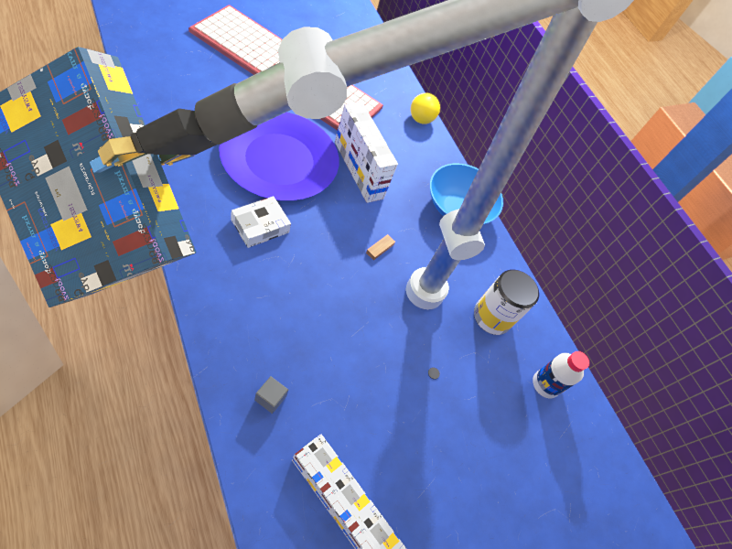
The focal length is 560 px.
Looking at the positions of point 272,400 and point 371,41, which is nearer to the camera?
point 371,41

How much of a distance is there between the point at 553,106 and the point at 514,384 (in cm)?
75.8

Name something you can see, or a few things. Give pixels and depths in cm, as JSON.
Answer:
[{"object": "box", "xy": [61, 187], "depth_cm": 56.6}, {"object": "bottle", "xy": [560, 374], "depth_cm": 89.2}]

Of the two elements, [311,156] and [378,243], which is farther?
[311,156]

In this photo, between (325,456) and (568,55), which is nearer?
(568,55)

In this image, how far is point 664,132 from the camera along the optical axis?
7.829 feet

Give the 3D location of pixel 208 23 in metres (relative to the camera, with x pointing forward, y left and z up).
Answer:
(1.224, 0.346, 0.550)

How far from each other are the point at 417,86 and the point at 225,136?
870mm

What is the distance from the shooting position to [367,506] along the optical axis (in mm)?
759

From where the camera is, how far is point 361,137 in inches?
40.63

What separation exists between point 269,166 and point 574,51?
2.135 feet

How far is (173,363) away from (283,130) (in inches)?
33.80

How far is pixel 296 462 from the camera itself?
0.787 meters

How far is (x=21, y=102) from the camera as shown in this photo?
560 mm

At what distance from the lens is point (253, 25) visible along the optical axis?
1.255 m

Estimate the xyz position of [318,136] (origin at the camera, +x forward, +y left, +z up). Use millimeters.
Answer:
(1126, 95, 278)

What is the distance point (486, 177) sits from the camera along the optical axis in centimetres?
71.7

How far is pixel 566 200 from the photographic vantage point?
1.394m
